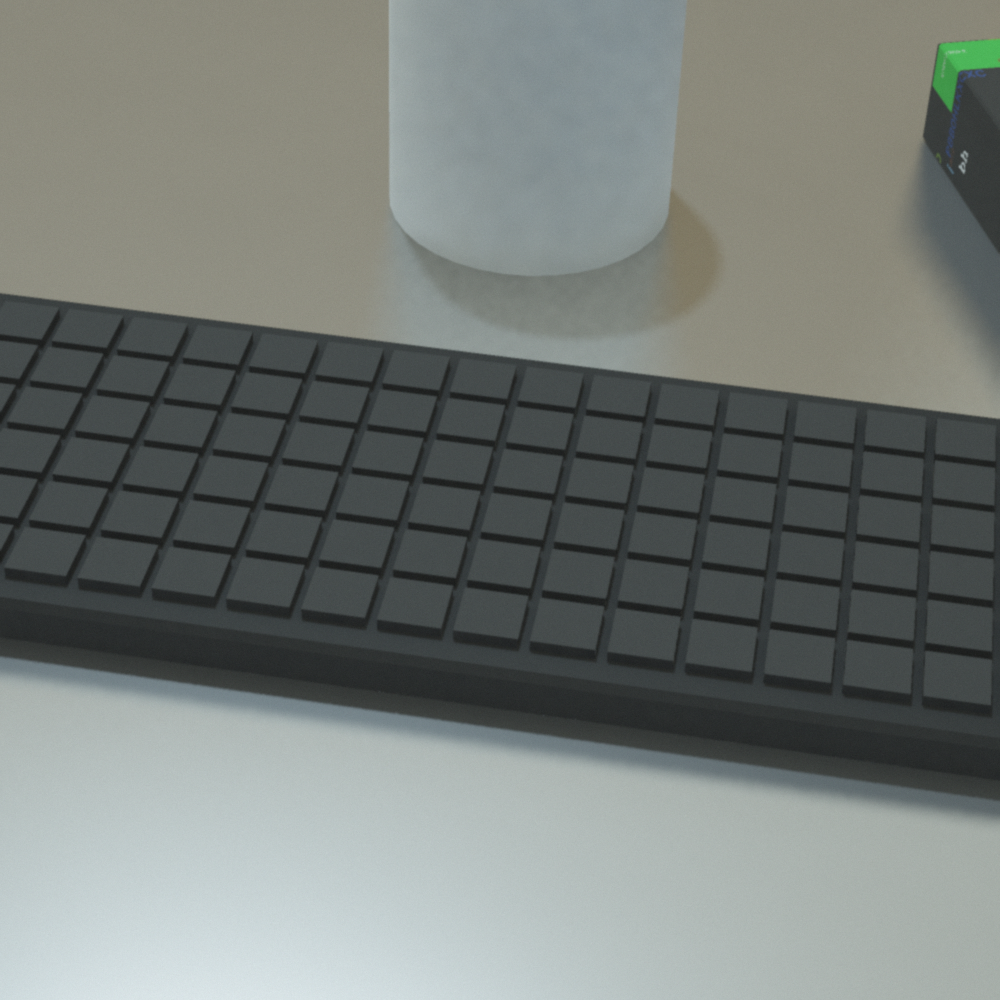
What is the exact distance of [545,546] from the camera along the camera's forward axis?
1.973 ft

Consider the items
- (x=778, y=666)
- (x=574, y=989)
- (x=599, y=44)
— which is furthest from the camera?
(x=599, y=44)

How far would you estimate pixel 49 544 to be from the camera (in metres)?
0.59

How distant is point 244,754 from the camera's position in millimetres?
561

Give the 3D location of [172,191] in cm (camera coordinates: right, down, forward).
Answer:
(-10.5, -9.9, 75.3)

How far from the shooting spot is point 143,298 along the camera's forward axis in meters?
0.71

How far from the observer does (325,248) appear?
0.73 meters

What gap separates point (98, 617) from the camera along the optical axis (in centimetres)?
57.8

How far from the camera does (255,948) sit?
0.52 meters

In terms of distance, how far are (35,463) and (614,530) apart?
0.503 feet

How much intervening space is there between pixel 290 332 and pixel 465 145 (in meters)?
0.08

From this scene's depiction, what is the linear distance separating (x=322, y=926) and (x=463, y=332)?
9.06 inches

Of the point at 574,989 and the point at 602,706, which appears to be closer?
the point at 574,989

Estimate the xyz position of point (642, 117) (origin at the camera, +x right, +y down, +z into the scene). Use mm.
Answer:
(43, -114, 701)

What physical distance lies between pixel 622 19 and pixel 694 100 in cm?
13.8

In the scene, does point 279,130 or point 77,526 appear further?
point 279,130

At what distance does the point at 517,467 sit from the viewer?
62.1 cm

